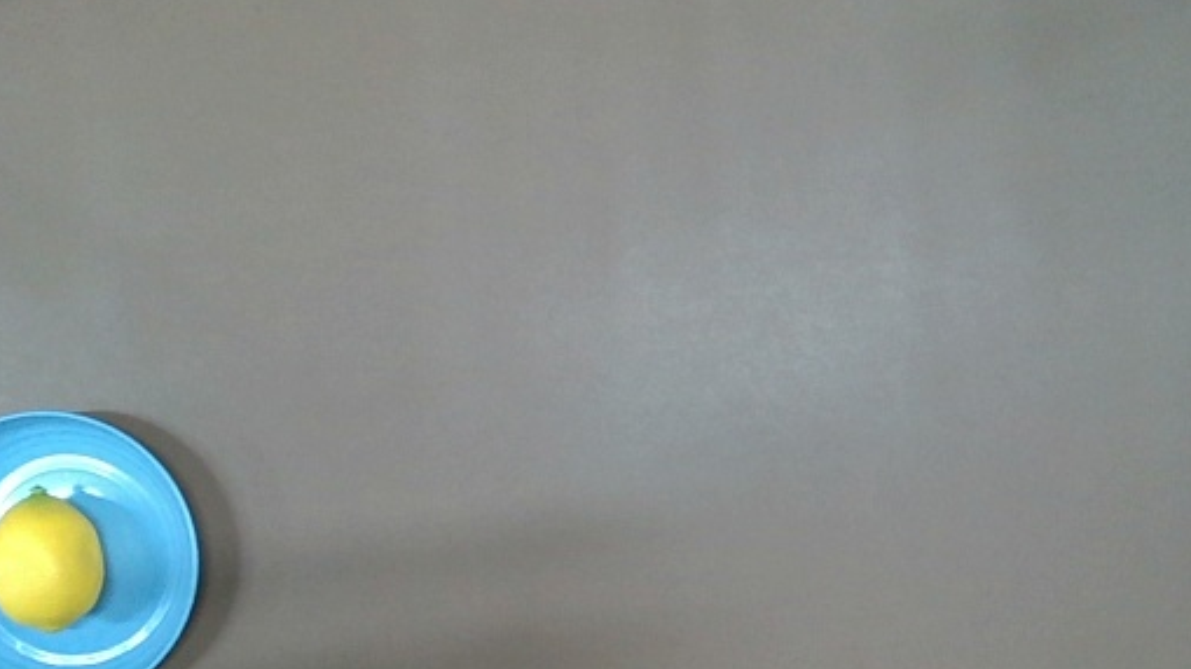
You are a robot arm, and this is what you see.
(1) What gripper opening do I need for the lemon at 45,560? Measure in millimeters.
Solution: 78
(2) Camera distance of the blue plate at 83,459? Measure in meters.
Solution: 0.604
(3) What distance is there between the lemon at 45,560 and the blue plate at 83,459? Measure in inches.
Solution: 3.1
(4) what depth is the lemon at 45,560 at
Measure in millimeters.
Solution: 557
